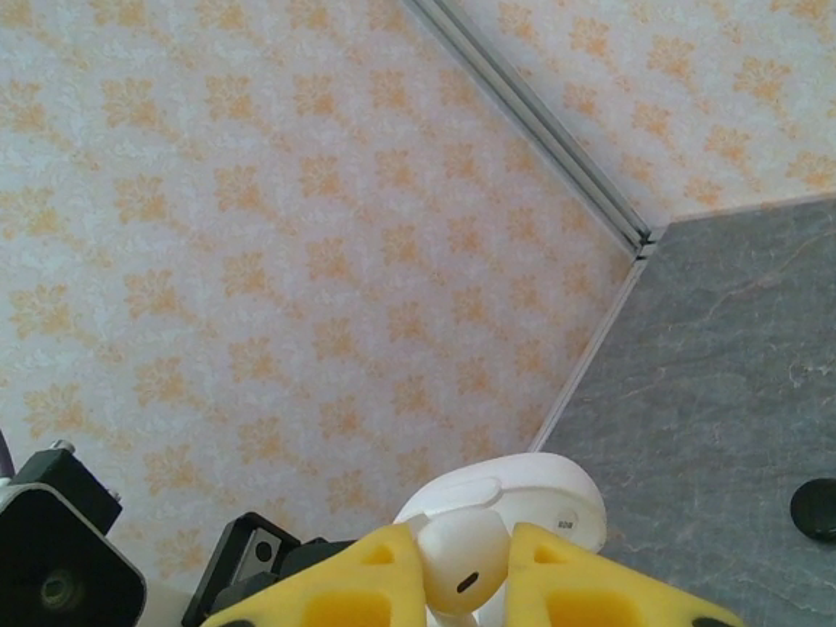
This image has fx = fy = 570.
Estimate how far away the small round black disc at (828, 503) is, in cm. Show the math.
Real size ≈ 4.8 cm
Edge pixels: (828, 478), (828, 543)
Size in pixels = 543 - 478 = 65 px
Distance = focal length · real size / size in pixels = 570 · 4.8 / 65 = 42.1 cm
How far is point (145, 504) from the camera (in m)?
0.591
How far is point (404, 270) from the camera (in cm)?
71.7
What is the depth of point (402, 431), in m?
0.730
